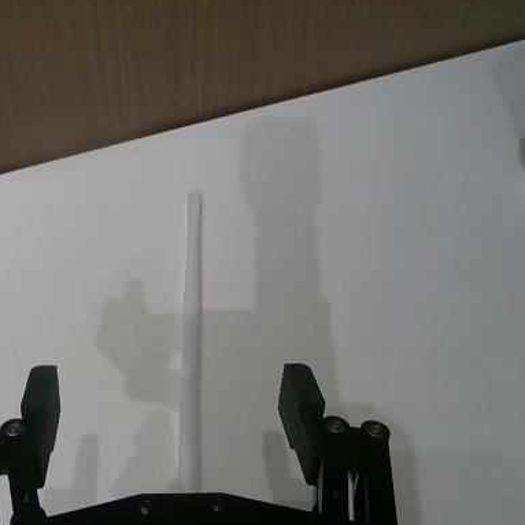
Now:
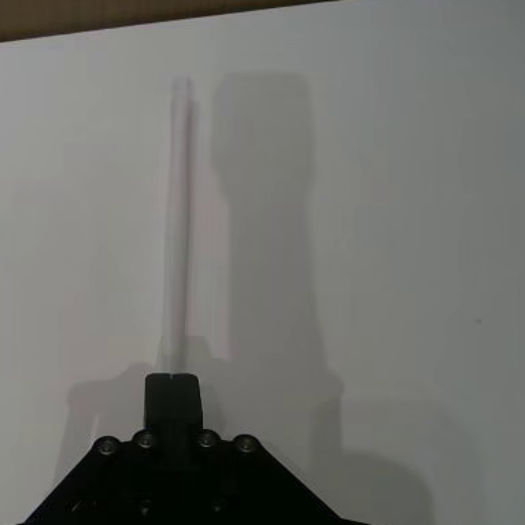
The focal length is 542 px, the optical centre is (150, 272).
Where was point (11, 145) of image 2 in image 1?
[69, 245]
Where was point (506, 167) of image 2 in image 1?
[472, 224]
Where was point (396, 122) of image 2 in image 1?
[377, 194]
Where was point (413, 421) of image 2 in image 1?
[401, 441]
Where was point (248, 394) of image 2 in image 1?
[270, 428]
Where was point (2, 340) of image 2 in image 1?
[78, 400]
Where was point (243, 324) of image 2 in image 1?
[262, 374]
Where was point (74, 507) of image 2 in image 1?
on the gripper
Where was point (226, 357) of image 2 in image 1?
[250, 401]
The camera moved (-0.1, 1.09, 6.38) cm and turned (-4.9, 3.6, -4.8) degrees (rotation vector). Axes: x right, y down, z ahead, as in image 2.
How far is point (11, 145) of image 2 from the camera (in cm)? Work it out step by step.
Match in image 1: (69, 245)
Lens distortion: small
With the camera's turn undone = (69, 245) rotated by (4.9, -3.6, 4.8) degrees = (38, 189)
Disparity in y = 189 - 145 = 44 px
Pixels from centre = 189 - 272 = -83 px
Depth = (focal length * move down - pixels from centre * move ahead) / disparity = (542 * 1.09 - (-83) * 6.38) / 44 = (590.78 - (-529.54)) / 44 = 1120.32 / 44 = 25.5 cm
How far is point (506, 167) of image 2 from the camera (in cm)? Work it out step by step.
Match in image 1: (472, 224)
Lens distortion: small
With the camera's turn undone = (472, 224) rotated by (4.9, -3.6, 4.8) degrees = (435, 205)
Disparity in x = 435 - 506 = -71 px
Pixels from centre = 435 - 150 = 285 px
Depth = (focal length * move right - pixels from centre * move ahead) / disparity = (542 * (-0.1) - 285 * 6.38) / (-71) = (-54.2 - 1818.3) / (-71) = -1872.5 / (-71) = 26.4 cm
